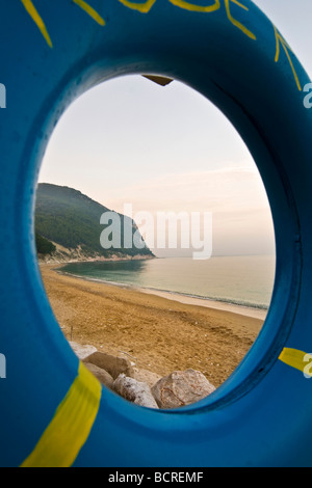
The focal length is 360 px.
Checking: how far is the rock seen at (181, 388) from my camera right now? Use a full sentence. Seen from the camera, the rock seen at (181, 388) lies at a depth of 153 in.
